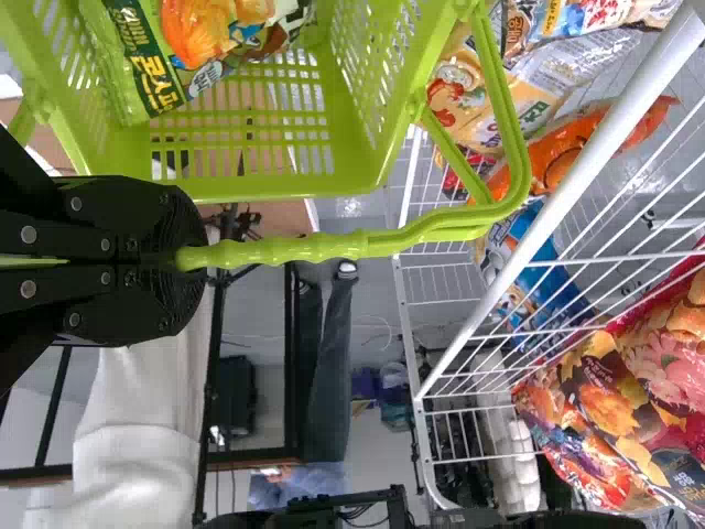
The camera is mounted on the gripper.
distance from camera to the spot at (496, 144) (centimeters)	49.6
the spot at (666, 352) / the spot at (682, 499) distance (centimeters)	19.9
depth reading for the spot at (392, 385) (centimeters)	368.8
lens-to-spot at (556, 133) distance (centimeters)	44.2
lens-to-spot at (666, 352) distance (centimeters)	34.8
